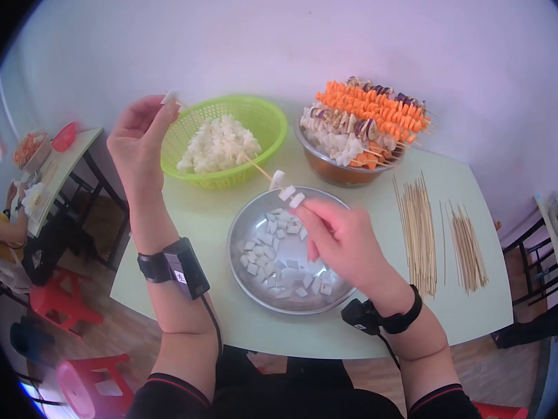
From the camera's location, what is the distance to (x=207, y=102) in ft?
1.640

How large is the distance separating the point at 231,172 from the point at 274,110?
0.731 ft

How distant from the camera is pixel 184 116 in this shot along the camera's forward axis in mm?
506

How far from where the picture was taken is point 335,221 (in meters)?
0.205

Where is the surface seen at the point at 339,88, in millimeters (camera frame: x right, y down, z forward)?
(123, -257, 390)

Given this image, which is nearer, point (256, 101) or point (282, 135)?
point (282, 135)

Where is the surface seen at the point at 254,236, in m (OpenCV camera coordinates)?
(-0.047, 0.051, 0.399)

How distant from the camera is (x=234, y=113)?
55.9 centimetres

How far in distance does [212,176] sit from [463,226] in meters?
0.623

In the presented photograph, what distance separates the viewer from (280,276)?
0.366 meters

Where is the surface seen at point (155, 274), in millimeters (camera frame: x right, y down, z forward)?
(-148, 77, 216)

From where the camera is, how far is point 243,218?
0.394 meters

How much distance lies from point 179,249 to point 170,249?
12mm

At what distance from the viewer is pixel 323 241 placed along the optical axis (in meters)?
0.212

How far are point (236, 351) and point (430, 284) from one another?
1.535ft

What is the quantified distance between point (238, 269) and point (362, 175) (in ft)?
1.052

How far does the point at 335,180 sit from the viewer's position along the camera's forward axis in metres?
0.458

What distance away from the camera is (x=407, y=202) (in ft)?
1.515

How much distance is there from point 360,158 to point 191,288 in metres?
0.330
